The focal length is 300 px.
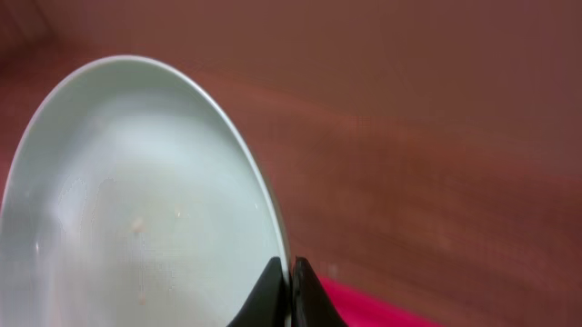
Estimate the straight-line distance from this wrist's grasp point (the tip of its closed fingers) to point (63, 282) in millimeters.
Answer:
124

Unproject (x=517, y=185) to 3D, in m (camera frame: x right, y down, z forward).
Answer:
(0.289, 0.029, 0.367)

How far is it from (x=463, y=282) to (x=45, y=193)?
34.1 centimetres

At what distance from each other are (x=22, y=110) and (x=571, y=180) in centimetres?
77.9

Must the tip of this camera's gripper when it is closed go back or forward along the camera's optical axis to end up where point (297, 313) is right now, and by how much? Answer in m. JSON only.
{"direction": "back", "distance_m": 0.033}

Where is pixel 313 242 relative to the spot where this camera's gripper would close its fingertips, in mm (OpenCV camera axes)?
(27, 49, 217)

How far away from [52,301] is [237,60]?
406 millimetres

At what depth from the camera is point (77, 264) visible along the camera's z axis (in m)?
0.143

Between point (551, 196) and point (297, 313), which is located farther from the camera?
point (551, 196)

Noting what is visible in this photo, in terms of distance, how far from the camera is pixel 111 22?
0.534 m

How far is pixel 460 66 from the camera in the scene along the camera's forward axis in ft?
1.126

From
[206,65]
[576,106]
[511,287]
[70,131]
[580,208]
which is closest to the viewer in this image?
[70,131]

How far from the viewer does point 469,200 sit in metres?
0.351

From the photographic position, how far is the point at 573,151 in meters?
0.355

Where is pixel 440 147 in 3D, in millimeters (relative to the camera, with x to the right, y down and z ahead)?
(213, -21, 410)

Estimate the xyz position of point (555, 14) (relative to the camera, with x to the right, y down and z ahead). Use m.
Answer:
(0.253, -0.140, 0.278)

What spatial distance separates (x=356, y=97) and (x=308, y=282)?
39.0 centimetres

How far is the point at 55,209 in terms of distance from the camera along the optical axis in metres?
0.151

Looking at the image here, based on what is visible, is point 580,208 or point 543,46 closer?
point 543,46

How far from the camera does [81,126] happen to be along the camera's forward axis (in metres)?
0.141

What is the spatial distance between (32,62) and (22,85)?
0.267 ft

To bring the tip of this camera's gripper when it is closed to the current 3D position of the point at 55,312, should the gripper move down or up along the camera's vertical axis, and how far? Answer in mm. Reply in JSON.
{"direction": "down", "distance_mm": 39}

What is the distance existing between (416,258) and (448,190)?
109mm

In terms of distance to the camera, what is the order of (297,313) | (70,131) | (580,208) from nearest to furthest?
1. (297,313)
2. (70,131)
3. (580,208)

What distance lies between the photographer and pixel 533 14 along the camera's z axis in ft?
0.931

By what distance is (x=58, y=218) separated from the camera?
15.1cm
